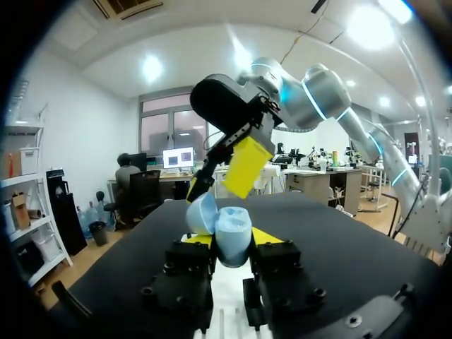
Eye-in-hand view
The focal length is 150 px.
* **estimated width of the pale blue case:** 2.5 centimeters
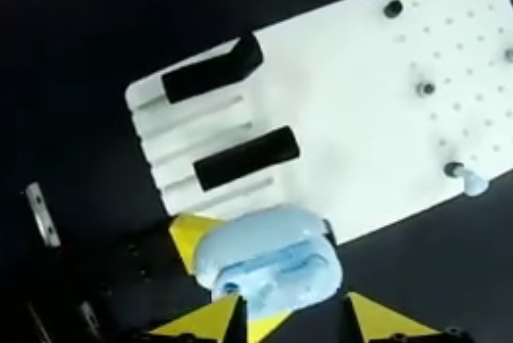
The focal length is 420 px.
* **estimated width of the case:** 5.0 centimeters
